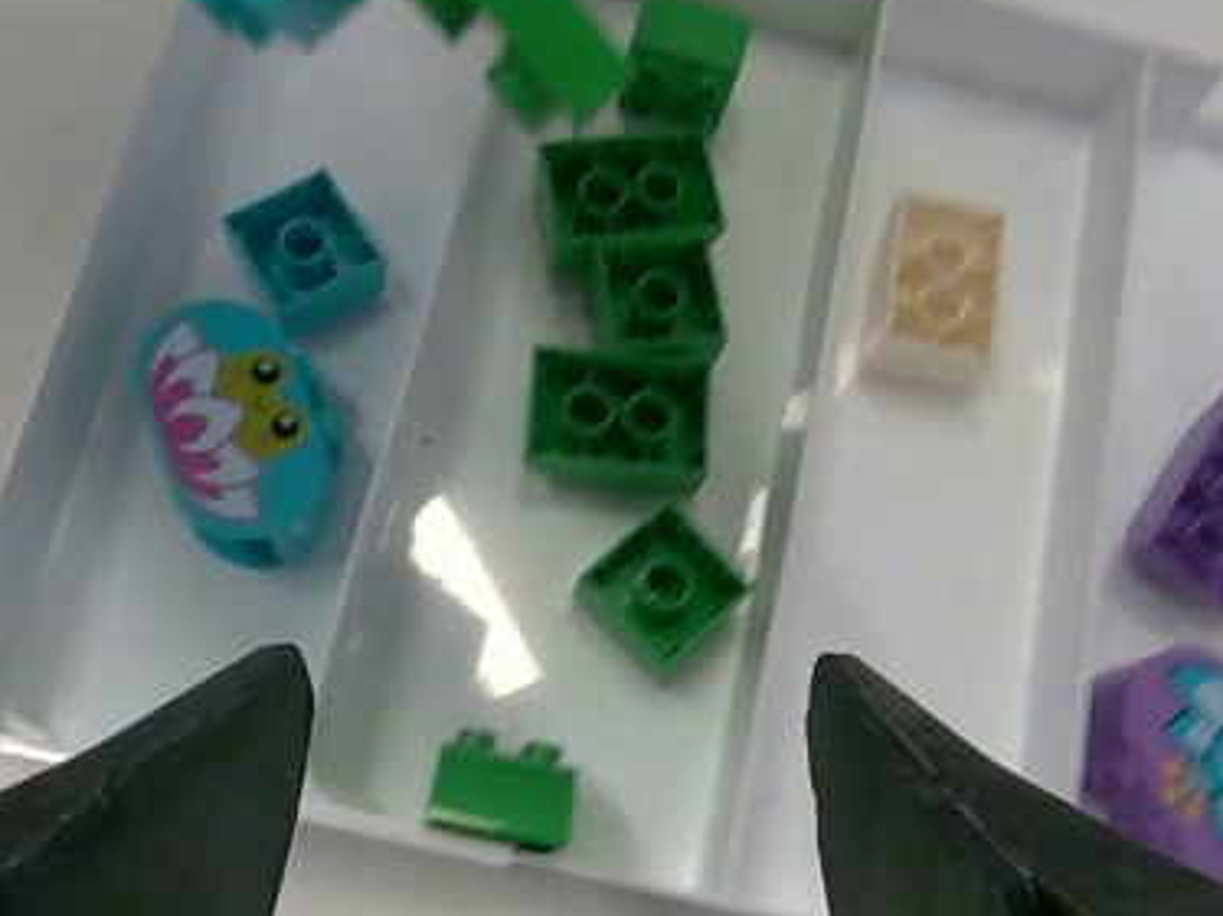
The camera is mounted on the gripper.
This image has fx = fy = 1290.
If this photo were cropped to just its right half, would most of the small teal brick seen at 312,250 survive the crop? no
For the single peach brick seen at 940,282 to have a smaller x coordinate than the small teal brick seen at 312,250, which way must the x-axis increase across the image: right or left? left
